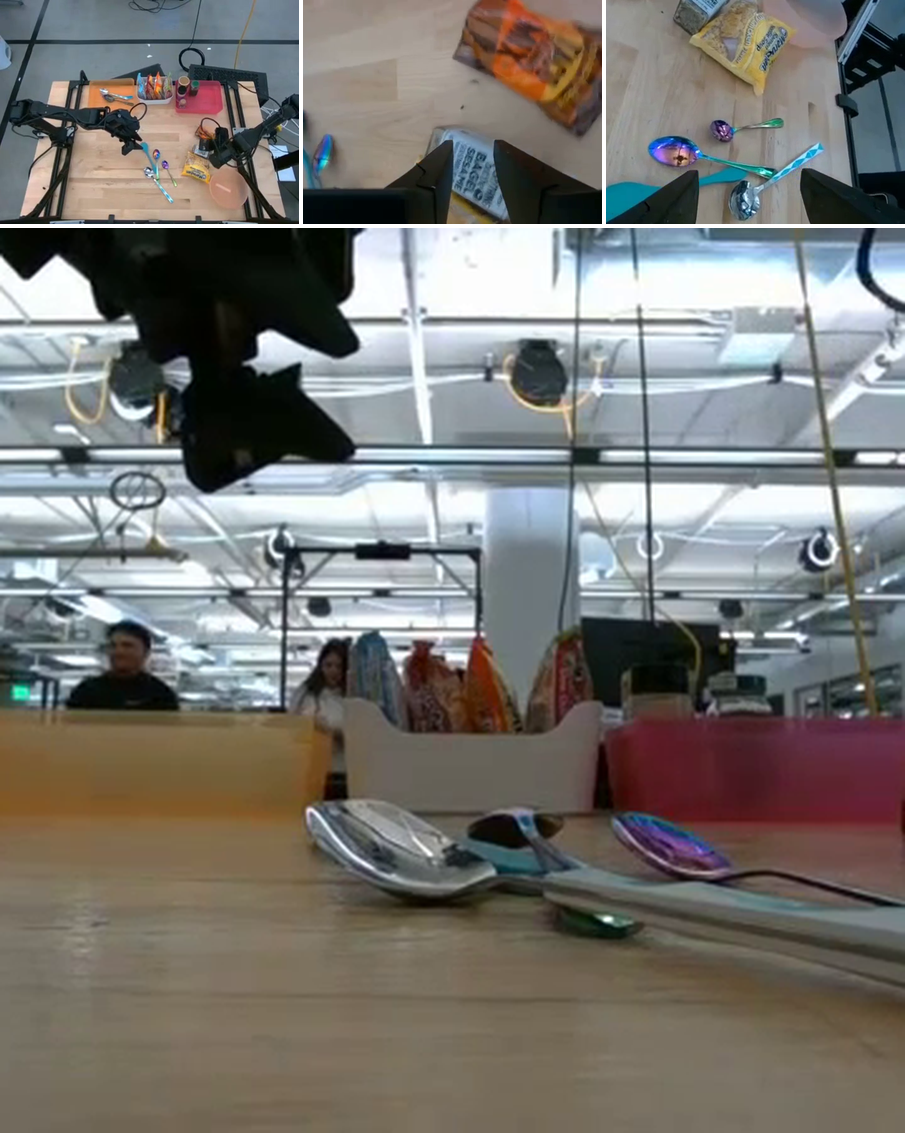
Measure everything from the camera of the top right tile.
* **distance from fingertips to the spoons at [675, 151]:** 17 centimetres
